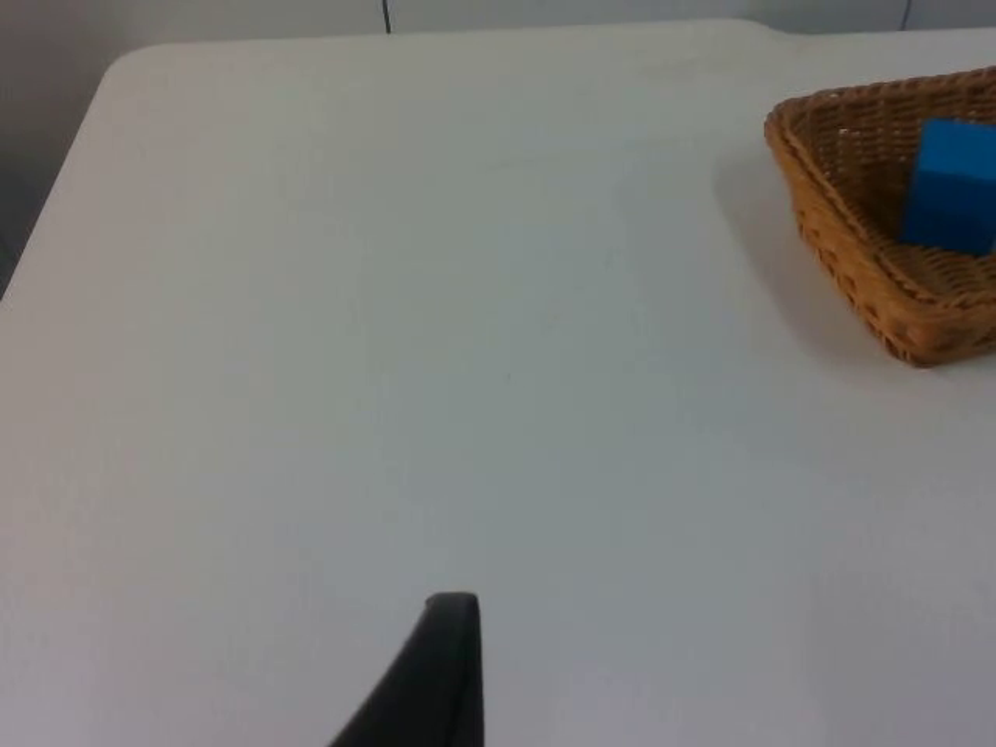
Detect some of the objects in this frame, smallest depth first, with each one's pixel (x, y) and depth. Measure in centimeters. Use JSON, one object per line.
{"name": "blue cube", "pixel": [951, 204], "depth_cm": 52.3}
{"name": "brown wicker basket", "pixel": [845, 156], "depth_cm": 58.1}

